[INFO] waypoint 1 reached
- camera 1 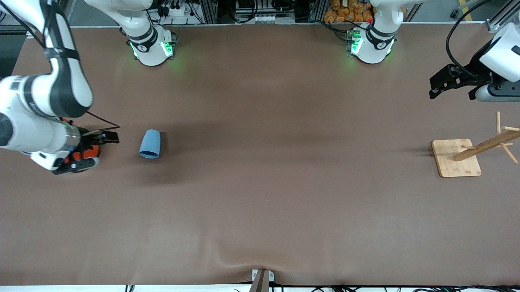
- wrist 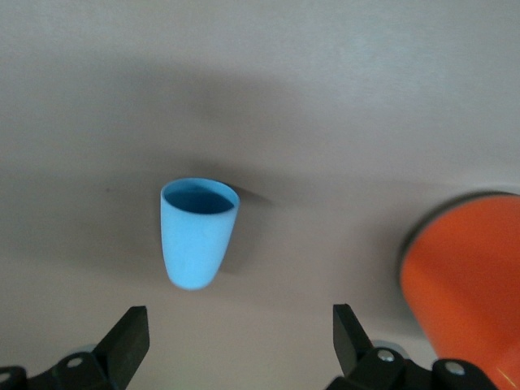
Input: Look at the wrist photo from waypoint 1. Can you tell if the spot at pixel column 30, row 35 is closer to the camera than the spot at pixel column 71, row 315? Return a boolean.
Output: True
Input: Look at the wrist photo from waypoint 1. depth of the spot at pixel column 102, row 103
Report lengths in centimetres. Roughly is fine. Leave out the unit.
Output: 32
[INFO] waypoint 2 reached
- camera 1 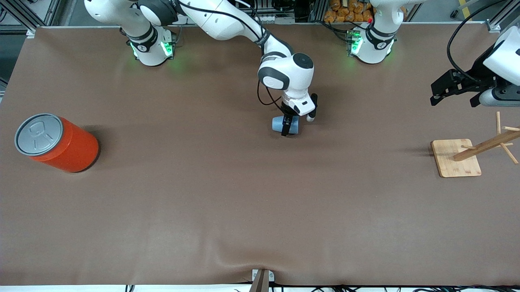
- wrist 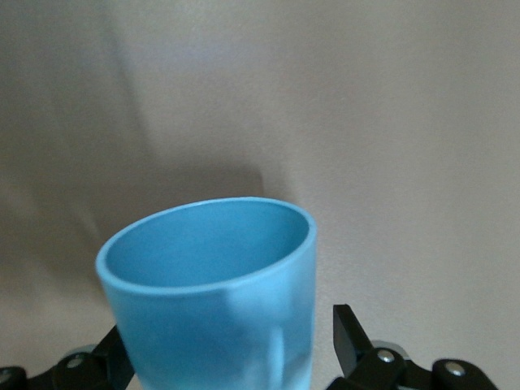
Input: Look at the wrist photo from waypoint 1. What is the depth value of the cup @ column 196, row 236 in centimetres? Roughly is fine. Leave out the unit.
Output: 30
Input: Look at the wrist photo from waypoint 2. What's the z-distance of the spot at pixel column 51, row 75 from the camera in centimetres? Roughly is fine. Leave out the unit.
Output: 13
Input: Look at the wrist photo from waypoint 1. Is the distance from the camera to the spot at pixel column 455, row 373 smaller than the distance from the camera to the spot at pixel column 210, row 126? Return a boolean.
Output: True
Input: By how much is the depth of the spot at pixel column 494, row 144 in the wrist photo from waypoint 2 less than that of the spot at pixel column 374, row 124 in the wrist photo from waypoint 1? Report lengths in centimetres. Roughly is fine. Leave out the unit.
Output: 13
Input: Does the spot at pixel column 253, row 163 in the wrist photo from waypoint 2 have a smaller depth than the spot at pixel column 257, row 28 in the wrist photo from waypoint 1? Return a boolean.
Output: True
